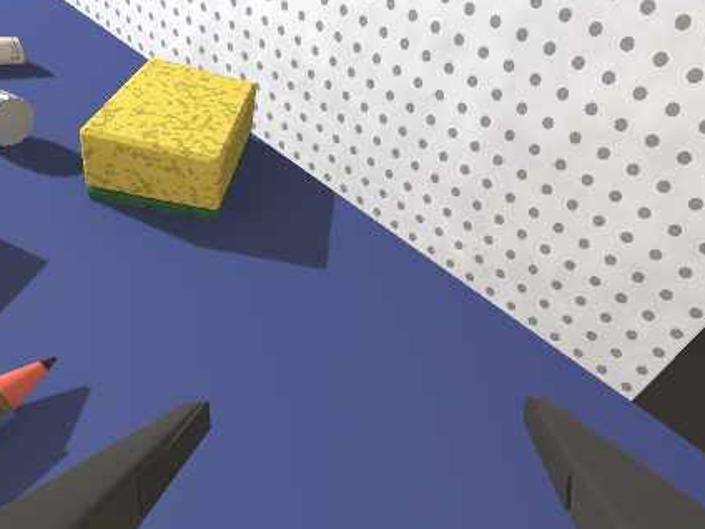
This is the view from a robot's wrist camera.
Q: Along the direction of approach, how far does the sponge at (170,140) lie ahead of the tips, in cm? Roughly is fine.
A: 10
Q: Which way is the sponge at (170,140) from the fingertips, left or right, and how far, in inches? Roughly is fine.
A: left: 4
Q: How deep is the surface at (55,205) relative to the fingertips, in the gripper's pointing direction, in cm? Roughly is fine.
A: 9
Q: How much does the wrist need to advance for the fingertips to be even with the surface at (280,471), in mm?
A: 20
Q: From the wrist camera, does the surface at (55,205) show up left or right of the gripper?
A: left
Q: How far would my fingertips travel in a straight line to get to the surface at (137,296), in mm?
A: 113
